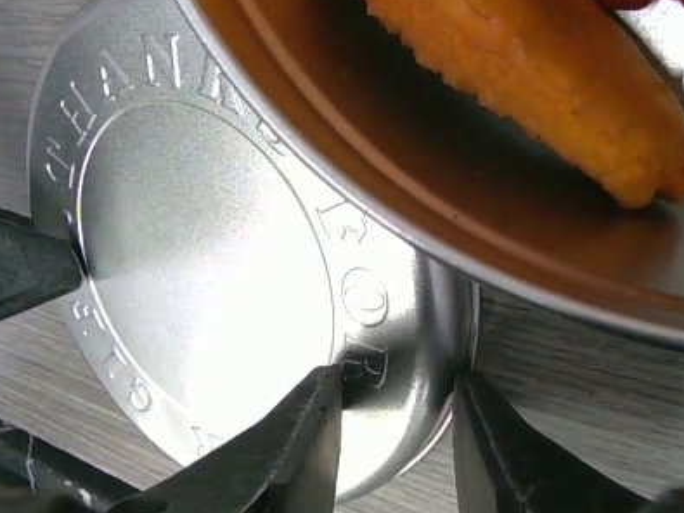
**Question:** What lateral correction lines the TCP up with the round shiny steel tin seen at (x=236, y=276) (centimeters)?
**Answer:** 3.6 centimeters left.

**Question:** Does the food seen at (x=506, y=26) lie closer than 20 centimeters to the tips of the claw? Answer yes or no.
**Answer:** Yes.

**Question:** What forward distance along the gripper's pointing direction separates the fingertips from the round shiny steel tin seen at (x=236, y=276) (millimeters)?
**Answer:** 21 millimeters.

